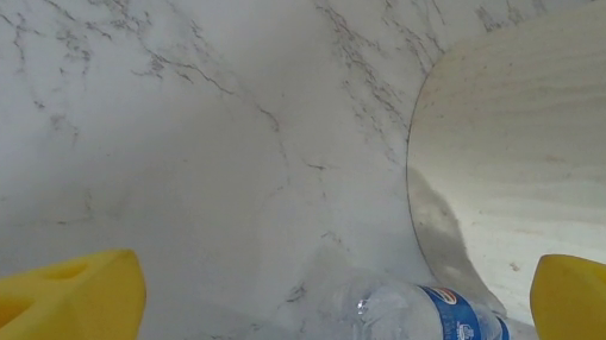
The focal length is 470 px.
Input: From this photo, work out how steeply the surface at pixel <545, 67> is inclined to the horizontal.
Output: about 86 degrees
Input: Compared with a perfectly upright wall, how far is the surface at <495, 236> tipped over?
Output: about 4 degrees
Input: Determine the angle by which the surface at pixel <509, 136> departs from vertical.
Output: about 5 degrees
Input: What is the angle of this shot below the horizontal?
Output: about 53 degrees
